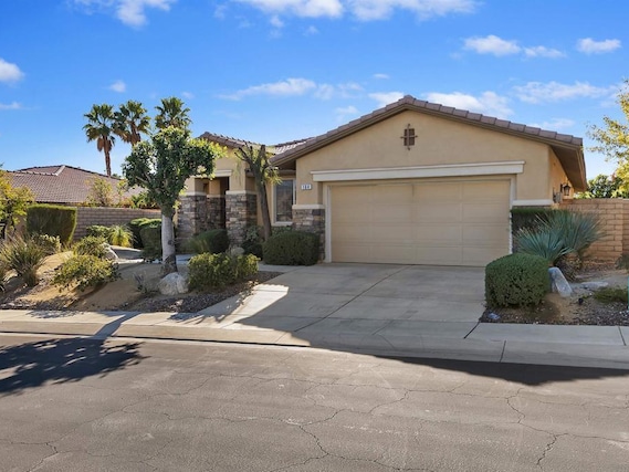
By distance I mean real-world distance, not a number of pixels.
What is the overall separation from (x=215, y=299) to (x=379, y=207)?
6307 mm

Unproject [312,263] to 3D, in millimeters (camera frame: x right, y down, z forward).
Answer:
(-64, 793, 15836)

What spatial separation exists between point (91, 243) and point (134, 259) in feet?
9.66

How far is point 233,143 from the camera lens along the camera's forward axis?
771 inches

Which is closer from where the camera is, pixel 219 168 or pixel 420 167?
pixel 420 167

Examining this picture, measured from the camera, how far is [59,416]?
5302mm

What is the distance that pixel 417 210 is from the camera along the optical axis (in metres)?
15.5

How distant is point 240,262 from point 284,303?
7.40 ft

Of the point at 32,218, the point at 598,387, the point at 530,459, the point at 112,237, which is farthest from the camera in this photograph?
the point at 112,237

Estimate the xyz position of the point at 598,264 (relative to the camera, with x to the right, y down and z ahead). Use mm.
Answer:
(7213, 729, 14000)

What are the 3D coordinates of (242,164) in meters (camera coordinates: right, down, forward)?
(-2.50, -2.50, 19.14)

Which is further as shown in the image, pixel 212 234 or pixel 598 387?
pixel 212 234

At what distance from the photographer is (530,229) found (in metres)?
13.1

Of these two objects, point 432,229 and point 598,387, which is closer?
point 598,387

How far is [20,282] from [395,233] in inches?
401

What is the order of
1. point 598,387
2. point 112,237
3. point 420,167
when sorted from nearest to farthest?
1. point 598,387
2. point 420,167
3. point 112,237

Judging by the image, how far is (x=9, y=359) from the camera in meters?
7.82

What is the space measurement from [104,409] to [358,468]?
2.80 metres

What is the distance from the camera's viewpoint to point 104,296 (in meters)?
12.8

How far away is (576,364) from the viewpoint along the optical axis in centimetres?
662

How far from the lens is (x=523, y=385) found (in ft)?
19.2

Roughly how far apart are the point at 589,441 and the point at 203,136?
18.0 m

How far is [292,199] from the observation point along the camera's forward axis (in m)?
19.5
